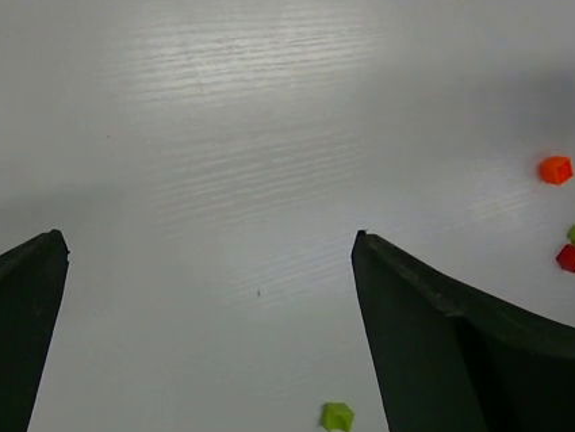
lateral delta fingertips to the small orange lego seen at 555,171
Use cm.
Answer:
For the small orange lego seen at 555,171: 24.6 centimetres right.
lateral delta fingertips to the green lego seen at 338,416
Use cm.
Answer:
For the green lego seen at 338,416: 8.0 centimetres right.
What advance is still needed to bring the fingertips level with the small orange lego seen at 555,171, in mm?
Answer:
Close to 169 millimetres.
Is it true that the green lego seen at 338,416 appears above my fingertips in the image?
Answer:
No.
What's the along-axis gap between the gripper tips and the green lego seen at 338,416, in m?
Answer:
Looks like 0.025 metres.
